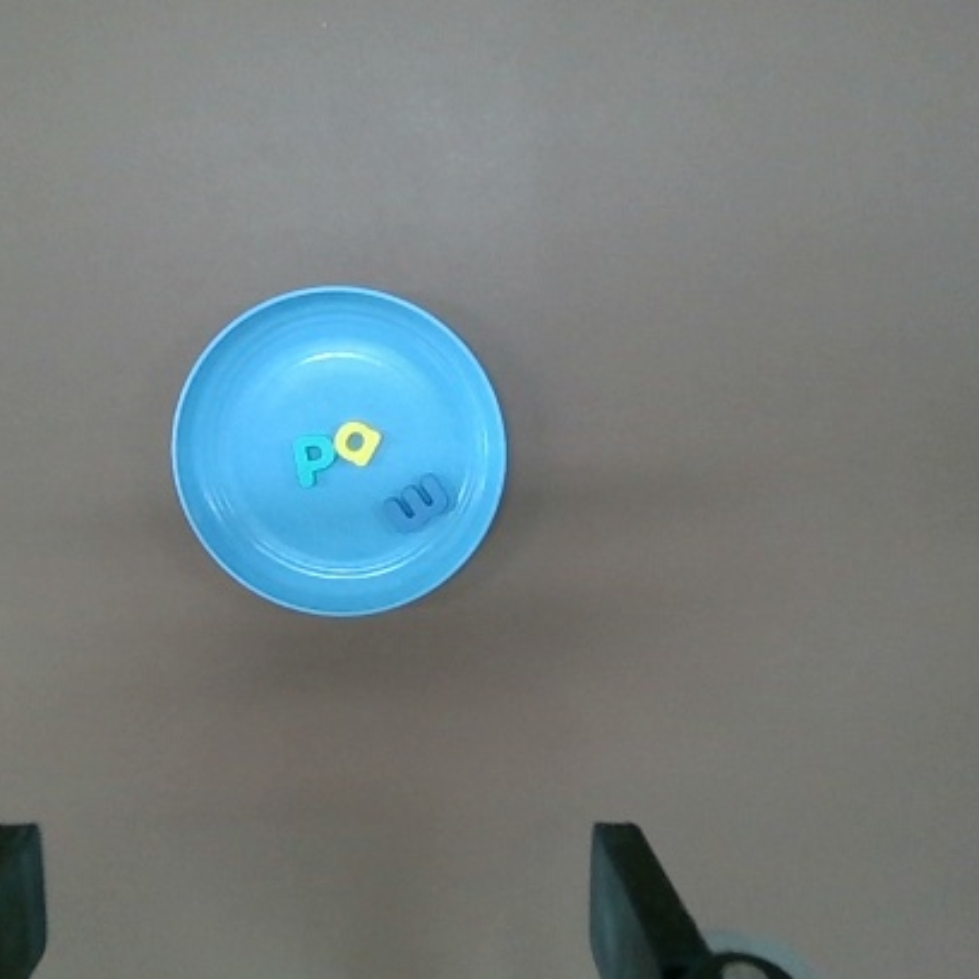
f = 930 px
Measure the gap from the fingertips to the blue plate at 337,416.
16.4 inches
